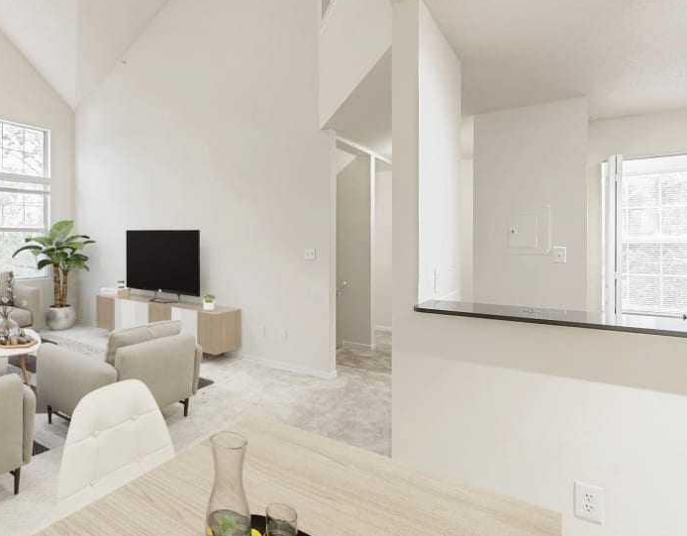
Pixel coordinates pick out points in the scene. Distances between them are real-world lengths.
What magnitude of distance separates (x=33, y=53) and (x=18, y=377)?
5.68 meters

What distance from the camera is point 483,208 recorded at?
375 centimetres

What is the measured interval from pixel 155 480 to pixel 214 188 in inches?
166

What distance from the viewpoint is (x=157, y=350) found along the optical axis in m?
2.88

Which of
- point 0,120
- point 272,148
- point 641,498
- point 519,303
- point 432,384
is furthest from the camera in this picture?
point 0,120

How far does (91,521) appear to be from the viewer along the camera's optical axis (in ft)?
3.05

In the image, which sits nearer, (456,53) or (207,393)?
(456,53)

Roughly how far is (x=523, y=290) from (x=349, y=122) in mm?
2034

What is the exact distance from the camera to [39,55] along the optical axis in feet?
18.7

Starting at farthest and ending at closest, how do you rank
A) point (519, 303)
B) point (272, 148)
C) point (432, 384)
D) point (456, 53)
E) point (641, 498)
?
1. point (272, 148)
2. point (519, 303)
3. point (456, 53)
4. point (432, 384)
5. point (641, 498)

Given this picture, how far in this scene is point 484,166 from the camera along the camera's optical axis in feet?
12.2

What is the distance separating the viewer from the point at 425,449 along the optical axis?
201cm

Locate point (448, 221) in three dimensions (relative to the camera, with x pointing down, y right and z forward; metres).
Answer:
(-0.26, 0.56, 2.47)

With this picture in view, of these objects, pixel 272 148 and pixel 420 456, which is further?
pixel 272 148

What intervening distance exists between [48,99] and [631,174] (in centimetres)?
738

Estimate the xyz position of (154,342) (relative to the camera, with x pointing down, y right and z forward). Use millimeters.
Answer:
(488, -1268, 2899)

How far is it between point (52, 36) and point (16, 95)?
1.08 meters

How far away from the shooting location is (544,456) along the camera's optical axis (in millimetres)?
1770

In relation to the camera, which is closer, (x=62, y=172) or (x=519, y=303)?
(x=519, y=303)

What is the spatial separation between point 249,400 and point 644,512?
105 inches

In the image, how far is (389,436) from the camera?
121 inches

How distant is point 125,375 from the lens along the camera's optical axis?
8.74 ft

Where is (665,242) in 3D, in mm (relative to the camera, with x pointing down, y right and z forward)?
(-243, 2792, 4120)
